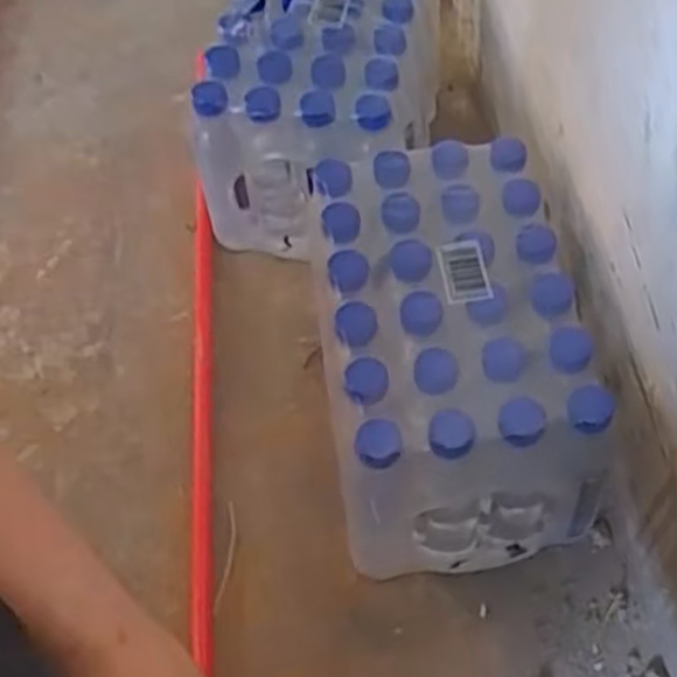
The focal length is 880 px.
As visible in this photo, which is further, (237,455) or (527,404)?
(237,455)

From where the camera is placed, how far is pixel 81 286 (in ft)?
3.063

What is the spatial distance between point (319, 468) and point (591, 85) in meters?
0.386

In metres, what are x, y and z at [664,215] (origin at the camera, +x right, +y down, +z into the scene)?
(0.204, -0.077, 0.532)

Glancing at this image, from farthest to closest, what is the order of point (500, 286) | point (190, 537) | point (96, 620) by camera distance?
point (190, 537), point (500, 286), point (96, 620)

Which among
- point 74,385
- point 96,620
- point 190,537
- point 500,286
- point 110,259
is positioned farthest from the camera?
point 110,259

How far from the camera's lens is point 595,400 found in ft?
1.909

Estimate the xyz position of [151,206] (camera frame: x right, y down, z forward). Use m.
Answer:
(-0.203, -0.145, 1.013)

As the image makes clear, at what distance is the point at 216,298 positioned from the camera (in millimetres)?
904

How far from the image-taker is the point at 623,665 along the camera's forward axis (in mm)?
657

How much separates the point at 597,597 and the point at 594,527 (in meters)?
0.059

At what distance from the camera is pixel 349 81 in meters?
0.804

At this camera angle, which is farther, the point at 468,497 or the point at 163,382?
the point at 163,382

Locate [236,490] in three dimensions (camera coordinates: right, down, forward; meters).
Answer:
(-0.087, 0.133, 0.783)

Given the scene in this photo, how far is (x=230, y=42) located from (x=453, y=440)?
0.473 meters

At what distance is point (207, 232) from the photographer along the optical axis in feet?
3.028

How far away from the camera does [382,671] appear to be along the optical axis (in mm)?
696

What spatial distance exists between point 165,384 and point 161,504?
4.51 inches

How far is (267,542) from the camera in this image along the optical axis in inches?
29.68

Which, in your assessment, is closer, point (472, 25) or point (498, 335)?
point (498, 335)

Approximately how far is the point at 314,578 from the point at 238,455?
138mm

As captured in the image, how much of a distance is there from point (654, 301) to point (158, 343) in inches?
19.39

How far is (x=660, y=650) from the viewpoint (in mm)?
662
